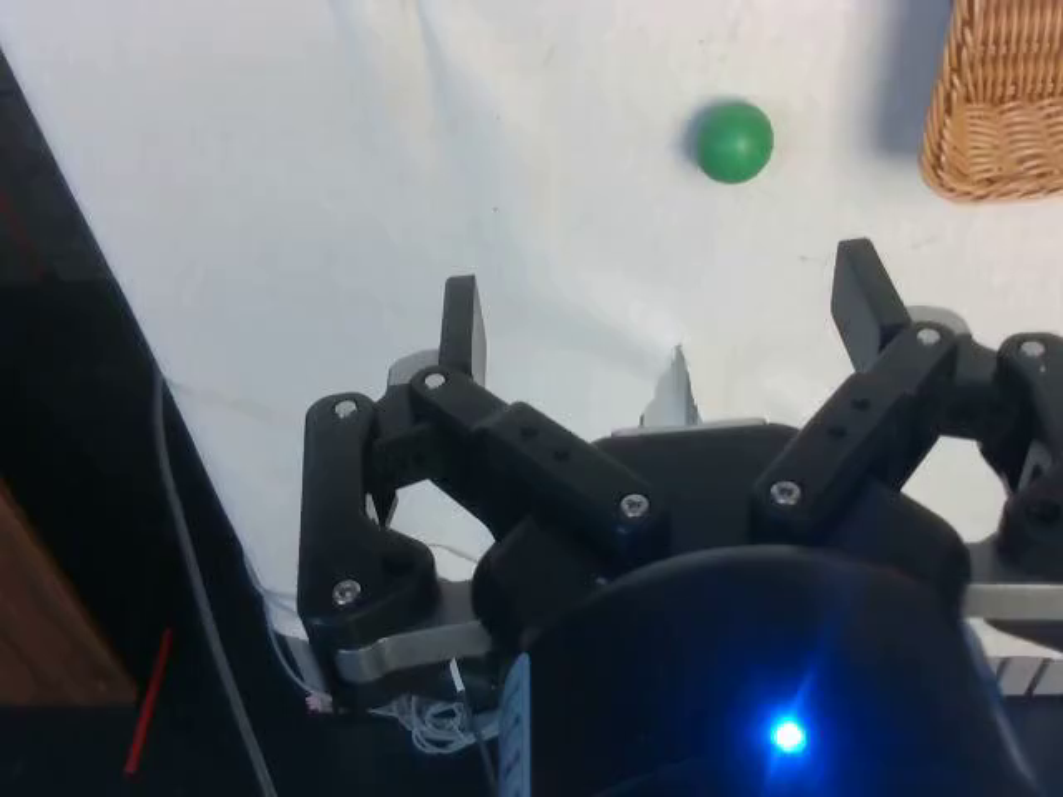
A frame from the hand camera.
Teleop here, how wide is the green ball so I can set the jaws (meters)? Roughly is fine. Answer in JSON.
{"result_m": 0.04}

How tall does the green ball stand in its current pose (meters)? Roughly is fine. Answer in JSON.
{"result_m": 0.04}

